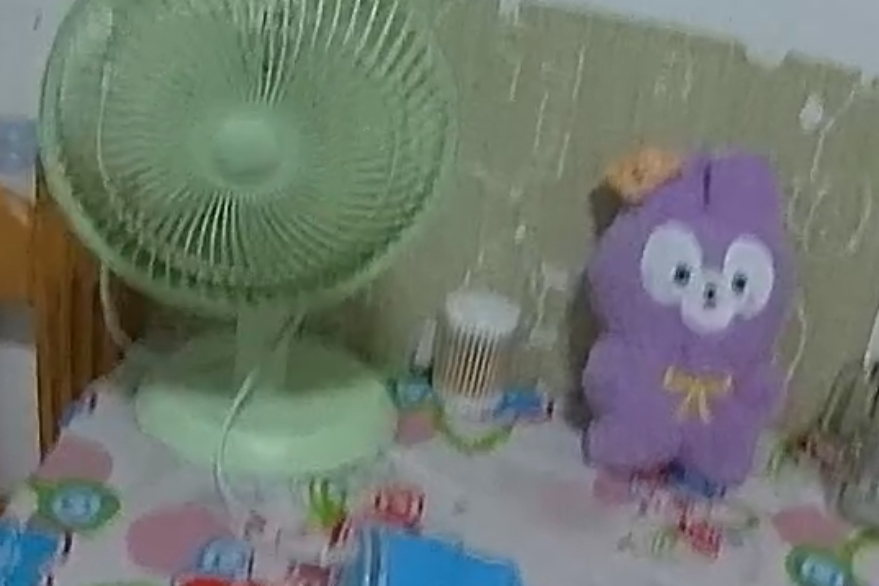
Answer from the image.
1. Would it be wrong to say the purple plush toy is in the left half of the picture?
Yes.
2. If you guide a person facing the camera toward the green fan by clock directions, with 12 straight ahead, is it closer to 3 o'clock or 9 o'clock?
3 o'clock.
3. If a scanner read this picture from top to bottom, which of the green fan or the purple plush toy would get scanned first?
The green fan.
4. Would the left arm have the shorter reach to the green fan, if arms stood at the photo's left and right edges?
Yes.
